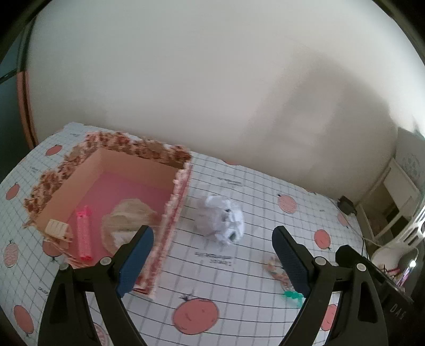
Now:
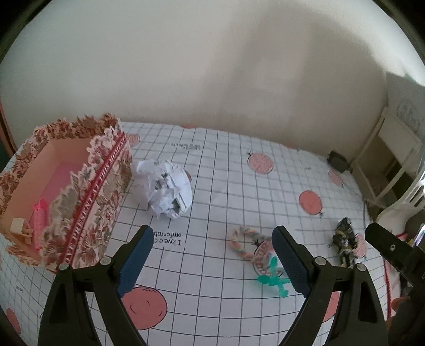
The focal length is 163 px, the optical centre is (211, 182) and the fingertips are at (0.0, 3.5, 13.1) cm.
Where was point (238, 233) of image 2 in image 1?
[273, 259]
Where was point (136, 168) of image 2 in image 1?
[204, 201]
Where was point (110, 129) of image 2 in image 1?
[188, 164]
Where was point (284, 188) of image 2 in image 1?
[304, 226]
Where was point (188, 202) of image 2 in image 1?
[241, 233]
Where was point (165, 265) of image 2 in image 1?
[219, 281]
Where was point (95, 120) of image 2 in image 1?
[165, 147]
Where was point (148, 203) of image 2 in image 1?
[213, 232]
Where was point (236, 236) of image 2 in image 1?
[272, 261]
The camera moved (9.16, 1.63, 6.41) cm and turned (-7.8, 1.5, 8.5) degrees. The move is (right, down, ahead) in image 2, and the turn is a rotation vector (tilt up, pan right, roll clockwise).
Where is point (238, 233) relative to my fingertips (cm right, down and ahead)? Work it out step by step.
In image 1: (273, 259)
Lens distortion: too large to triangulate
Estimated depth ≈ 24.6 cm
Right of the camera ≈ 4.3 cm
Down from the camera ≈ 8.0 cm
From the fingertips = (right, down, depth) − fingertips = (4.3, 8.0, 24.6) − (0.0, 3.5, 13.1) = (4.3, 4.5, 11.5) cm
Between the fingers? no
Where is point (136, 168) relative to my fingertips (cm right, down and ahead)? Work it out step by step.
In image 1: (204, 201)
Lens distortion: too large to triangulate
Estimated depth ≈ 21.5 cm
Right of the camera ≈ -10.8 cm
Down from the camera ≈ -2.0 cm
From the fingertips = (right, down, depth) − fingertips = (-10.8, -2.0, 21.5) − (0.0, 3.5, 13.1) = (-10.8, -5.5, 8.4) cm
Between the fingers? no
